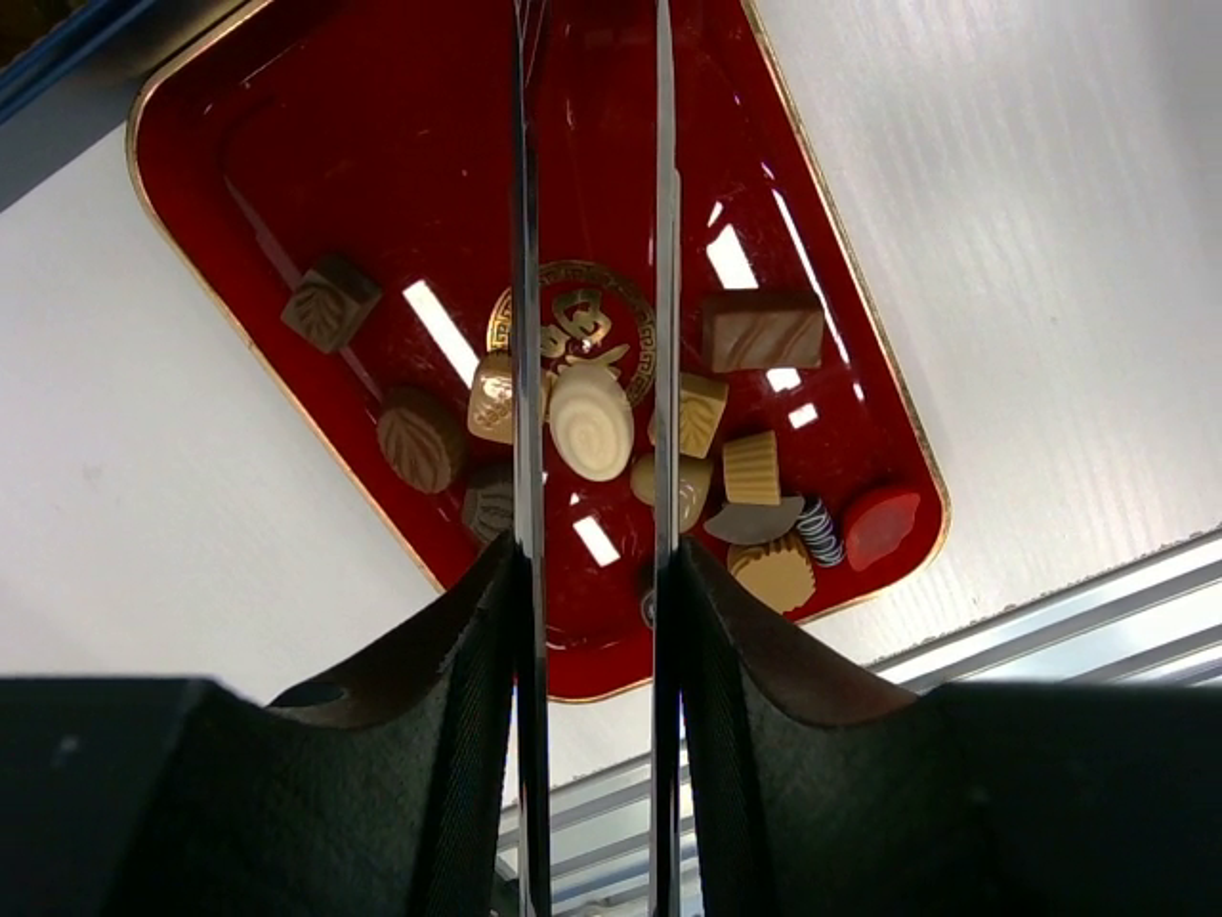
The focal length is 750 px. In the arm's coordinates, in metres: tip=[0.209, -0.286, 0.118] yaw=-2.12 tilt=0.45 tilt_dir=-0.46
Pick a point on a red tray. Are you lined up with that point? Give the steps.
Red tray: at (319, 128)
Spot straight below the gripper: (611, 394)
Error right in the image ≈ -0.083 m
Error up in the image ≈ 0.077 m
Image right, in the arm's axes = (cos(yaw), sin(yaw)) = (cos(-2.12), sin(-2.12)) = (-0.522, -0.853)
Image up, in the arm's axes = (-sin(yaw), cos(yaw)) = (0.853, -0.522)
Move = error right · image right + error up · image up = -0.083 · (-0.522, -0.853) + 0.077 · (0.853, -0.522) = (0.109, 0.031) m
Target = tip + move = (0.209, -0.286) + (0.109, 0.031) = (0.318, -0.255) m
Length of the move = √(0.109² + 0.031²) = 0.113 m
Lined up (within 0.02 m)? 0.113 ≥ 0.02, so no
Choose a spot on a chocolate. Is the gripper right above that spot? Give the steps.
Chocolate: at (757, 329)
Spot straight below the gripper: (611, 394)
Error right in the image ≈ 0.043 m
Error up in the image ≈ 0.024 m
Image right, in the arm's axes = (cos(yaw), sin(yaw)) = (cos(-2.12), sin(-2.12)) = (-0.522, -0.853)
Image up, in the arm's axes = (-sin(yaw), cos(yaw)) = (0.853, -0.522)
Move = error right · image right + error up · image up = 0.043 · (-0.522, -0.853) + 0.024 · (0.853, -0.522) = (-0.002, -0.049) m
Target = tip + move = (0.209, -0.286) + (-0.002, -0.049) = (0.207, -0.335) m
Length of the move = √((-0.002)² + (-0.049)²) = 0.049 m
Lined up (within 0.02 m)? 0.049 ≥ 0.02, so no
